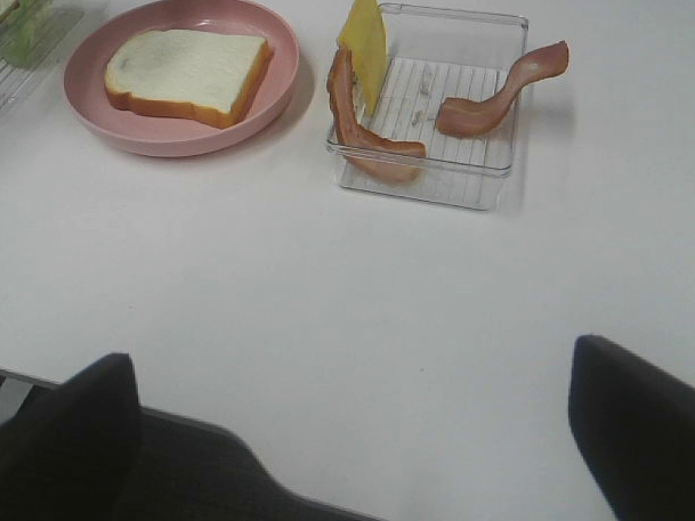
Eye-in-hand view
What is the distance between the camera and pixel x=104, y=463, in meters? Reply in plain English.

Relative to the camera, pixel x=104, y=463 sits at a depth of 0.105 meters.

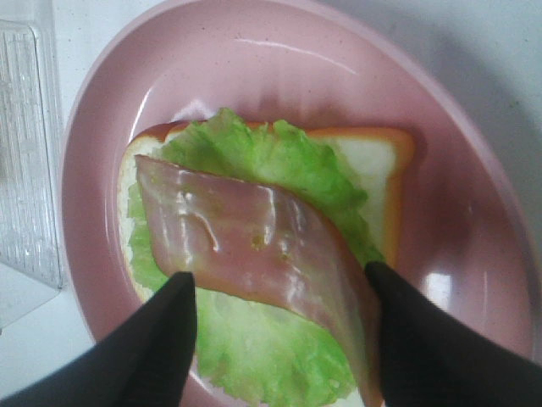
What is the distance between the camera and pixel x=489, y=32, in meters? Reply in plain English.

Relative to the camera, pixel x=489, y=32 sits at a depth of 0.132 meters.

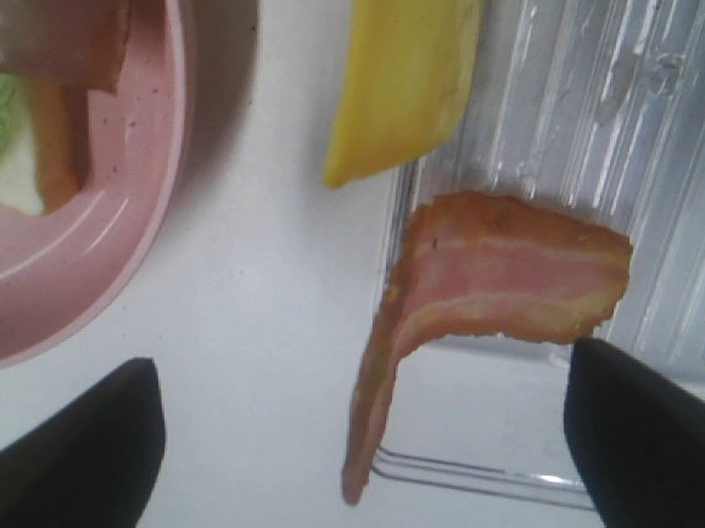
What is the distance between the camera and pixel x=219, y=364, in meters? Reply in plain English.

Relative to the camera, pixel x=219, y=364 sits at a depth of 0.223 meters.

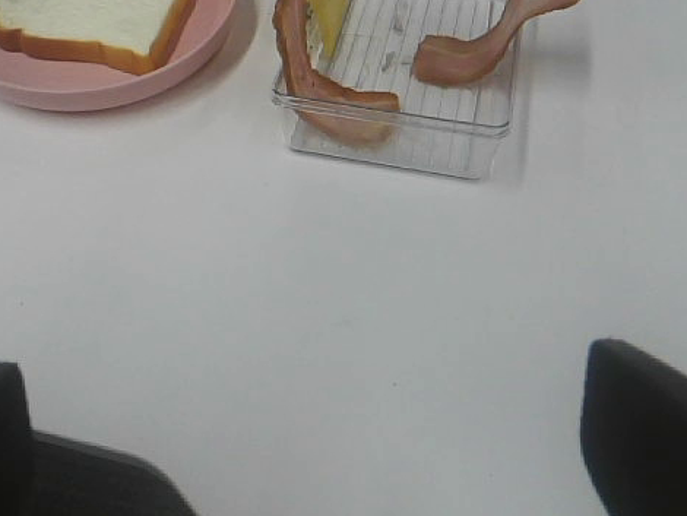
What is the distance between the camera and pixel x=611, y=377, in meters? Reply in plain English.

Relative to the camera, pixel x=611, y=377 sits at a depth of 0.114 meters.

